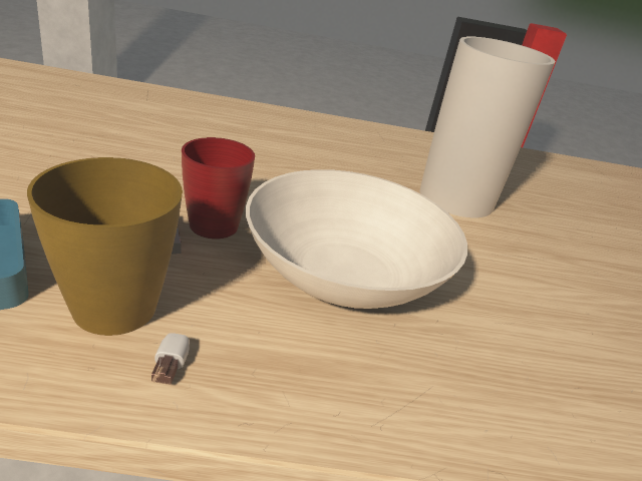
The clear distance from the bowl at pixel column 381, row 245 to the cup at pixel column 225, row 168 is 9 millimeters.
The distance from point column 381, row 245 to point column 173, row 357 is 222 millimeters.
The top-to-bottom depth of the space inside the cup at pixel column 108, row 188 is 91 millimeters.
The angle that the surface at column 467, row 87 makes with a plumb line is 1 deg.
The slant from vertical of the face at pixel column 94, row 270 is 9 deg.
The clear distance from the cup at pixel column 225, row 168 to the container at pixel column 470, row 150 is 207 millimeters.
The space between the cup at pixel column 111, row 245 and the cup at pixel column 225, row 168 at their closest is 61 millimeters.
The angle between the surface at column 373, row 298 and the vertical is 27 deg.
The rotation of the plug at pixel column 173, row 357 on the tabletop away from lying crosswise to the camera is 86 deg.
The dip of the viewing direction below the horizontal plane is 32 deg.
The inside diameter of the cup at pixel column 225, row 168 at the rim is 55 millimeters.
